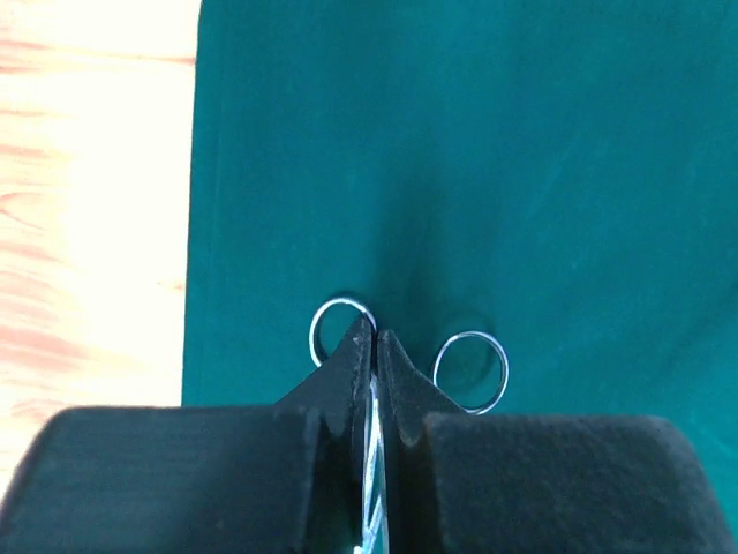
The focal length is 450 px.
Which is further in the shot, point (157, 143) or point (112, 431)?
point (157, 143)

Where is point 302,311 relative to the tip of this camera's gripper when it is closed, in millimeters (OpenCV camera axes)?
(-24, -9, 1)

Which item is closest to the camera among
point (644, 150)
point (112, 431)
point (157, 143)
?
point (112, 431)

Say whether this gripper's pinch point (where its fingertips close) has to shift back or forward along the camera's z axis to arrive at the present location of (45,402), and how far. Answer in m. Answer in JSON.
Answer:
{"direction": "forward", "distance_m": 0.026}

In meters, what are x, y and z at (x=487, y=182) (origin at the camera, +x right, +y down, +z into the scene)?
(0.033, -0.029, 0.135)

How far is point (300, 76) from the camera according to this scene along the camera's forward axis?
5.31 inches

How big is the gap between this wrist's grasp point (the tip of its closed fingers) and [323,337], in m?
0.02

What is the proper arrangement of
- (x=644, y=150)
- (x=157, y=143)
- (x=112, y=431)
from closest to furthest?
(x=112, y=431), (x=644, y=150), (x=157, y=143)

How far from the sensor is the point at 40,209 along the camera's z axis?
0.16 meters

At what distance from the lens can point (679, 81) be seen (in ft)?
0.41

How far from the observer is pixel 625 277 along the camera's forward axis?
13.6cm

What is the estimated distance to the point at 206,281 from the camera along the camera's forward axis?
0.15m

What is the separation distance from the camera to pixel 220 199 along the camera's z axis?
0.15 m

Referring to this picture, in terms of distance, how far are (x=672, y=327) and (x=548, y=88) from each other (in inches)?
3.23

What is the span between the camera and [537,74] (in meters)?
0.13

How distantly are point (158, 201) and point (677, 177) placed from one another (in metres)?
0.16

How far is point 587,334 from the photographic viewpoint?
5.54 inches

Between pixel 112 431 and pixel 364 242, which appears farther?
pixel 364 242

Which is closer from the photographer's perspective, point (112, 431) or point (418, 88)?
point (112, 431)

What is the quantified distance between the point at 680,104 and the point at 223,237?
14.3 centimetres

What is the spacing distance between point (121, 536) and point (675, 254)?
0.496 feet

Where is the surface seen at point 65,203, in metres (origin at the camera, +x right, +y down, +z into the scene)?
(-0.111, -0.028, 0.158)

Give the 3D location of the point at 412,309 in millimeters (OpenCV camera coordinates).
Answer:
(12, 9, 147)

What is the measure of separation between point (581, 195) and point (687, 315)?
1.98 inches

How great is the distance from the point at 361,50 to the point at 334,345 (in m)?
0.09

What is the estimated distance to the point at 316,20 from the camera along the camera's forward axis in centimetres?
13.1

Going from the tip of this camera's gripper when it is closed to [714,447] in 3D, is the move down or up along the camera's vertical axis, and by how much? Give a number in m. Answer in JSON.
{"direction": "down", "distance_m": 0.036}
